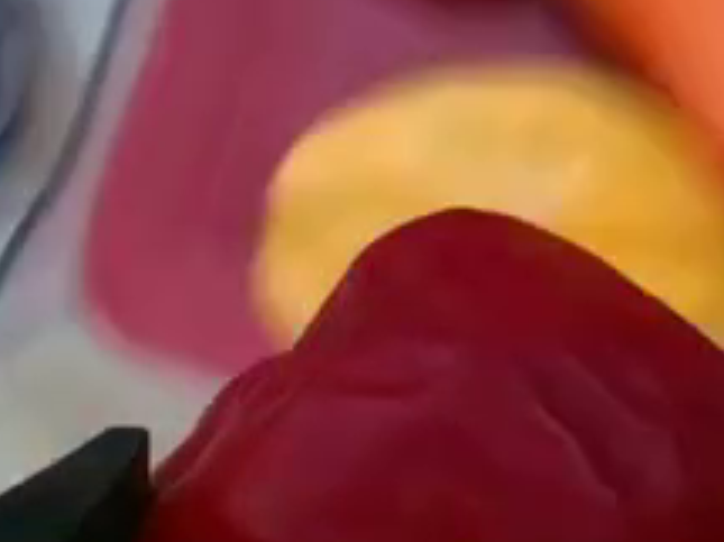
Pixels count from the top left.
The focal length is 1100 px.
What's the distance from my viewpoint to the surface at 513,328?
8.5 centimetres

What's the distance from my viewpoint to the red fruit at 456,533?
7.8 centimetres

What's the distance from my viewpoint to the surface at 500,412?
8.1 centimetres

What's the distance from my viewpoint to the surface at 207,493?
8.2 centimetres

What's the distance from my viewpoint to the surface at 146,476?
10.0 centimetres

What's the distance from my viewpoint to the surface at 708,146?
21.8 centimetres

